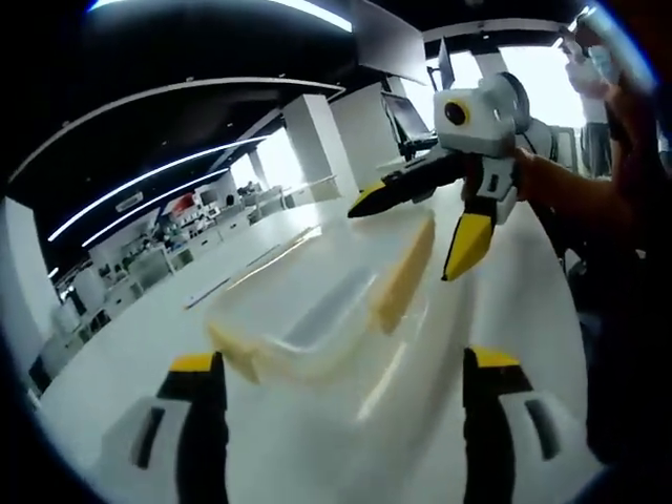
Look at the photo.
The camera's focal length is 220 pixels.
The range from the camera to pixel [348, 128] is 15.1 feet.
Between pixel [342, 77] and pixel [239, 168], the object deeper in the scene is pixel [239, 168].
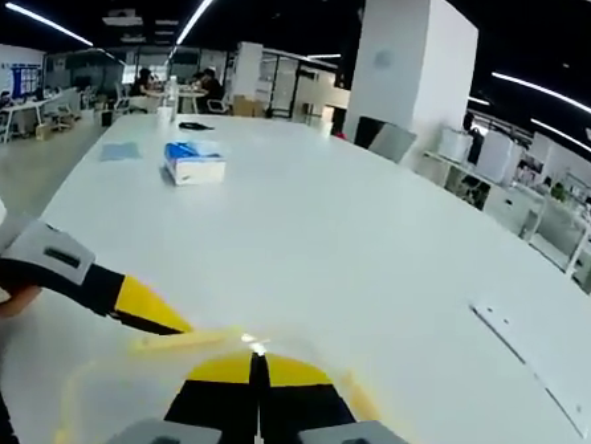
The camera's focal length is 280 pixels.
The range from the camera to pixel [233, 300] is 0.9 feet.
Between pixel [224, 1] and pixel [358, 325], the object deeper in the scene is pixel [224, 1].
